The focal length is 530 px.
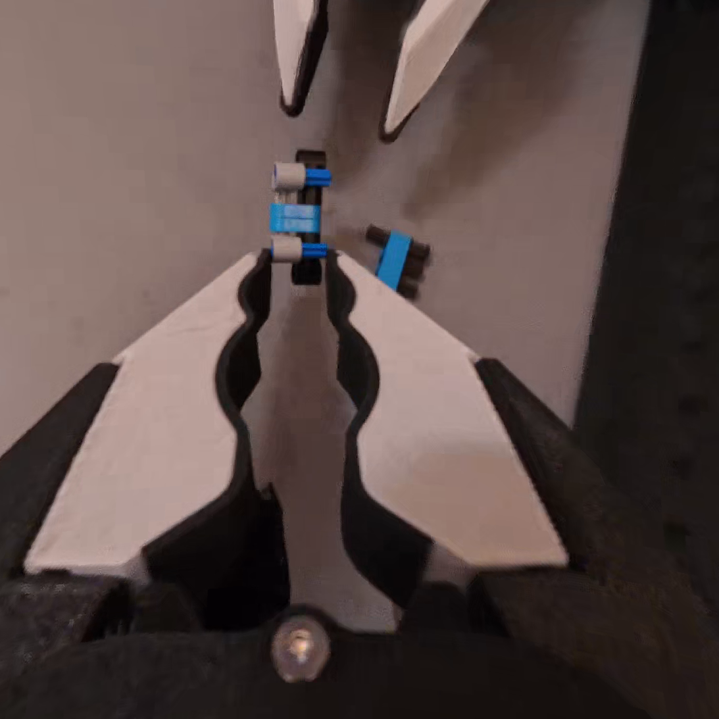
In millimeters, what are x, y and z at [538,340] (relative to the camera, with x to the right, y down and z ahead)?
(66, -10, 209)

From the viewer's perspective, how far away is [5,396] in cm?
14.9

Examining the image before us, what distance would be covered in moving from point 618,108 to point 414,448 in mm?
240

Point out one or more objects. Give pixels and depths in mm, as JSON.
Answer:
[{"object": "small brick assy", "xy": [301, 220], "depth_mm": 144}, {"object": "grey table", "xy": [51, 289], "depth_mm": 158}]

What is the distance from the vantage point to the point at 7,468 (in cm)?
7.1

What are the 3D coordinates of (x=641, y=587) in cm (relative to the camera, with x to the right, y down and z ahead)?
(3.2, 2.5, 6.7)

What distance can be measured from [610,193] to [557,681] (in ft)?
0.743

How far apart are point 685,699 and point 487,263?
0.167 m

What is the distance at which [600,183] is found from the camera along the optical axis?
0.235 m

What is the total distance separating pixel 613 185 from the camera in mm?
236

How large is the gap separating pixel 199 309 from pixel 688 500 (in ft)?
0.558

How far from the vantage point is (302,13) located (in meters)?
0.138

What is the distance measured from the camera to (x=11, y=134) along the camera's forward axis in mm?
162

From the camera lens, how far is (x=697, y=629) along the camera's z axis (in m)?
0.065

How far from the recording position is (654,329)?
0.204m
